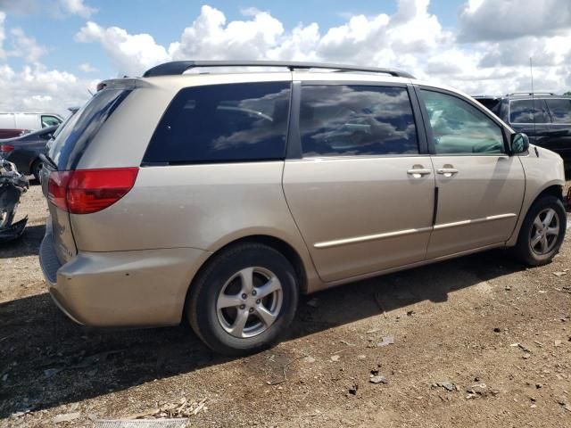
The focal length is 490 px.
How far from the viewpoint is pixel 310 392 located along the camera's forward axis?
2920 millimetres

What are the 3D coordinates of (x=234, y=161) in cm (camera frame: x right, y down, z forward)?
(-32, -33, 309)

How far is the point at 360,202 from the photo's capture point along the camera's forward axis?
11.6 feet

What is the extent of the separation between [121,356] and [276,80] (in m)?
2.16

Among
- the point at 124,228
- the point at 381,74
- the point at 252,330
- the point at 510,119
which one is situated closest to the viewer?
the point at 124,228

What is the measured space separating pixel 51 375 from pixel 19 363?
331 mm

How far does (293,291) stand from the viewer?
342cm

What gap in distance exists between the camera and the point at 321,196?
11.0 feet

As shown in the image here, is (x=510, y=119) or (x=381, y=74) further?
(x=510, y=119)

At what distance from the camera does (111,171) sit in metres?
2.76

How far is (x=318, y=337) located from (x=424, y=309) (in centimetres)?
101

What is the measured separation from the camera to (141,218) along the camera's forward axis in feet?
9.15

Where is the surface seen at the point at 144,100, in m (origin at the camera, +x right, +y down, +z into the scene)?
(-0.84, -0.68, 2.95)

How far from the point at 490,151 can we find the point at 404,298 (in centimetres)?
153

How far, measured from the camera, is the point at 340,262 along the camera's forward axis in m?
3.61

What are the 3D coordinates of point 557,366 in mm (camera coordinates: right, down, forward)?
(1741, 980, 3158)

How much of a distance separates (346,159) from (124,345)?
206 cm

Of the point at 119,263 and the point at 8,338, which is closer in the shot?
the point at 119,263

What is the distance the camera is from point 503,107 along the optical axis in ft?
30.8

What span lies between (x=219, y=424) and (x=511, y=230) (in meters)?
3.34

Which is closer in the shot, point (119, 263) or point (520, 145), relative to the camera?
point (119, 263)

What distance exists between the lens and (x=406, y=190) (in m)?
3.76

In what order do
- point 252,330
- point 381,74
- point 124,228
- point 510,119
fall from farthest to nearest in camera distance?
point 510,119, point 381,74, point 252,330, point 124,228
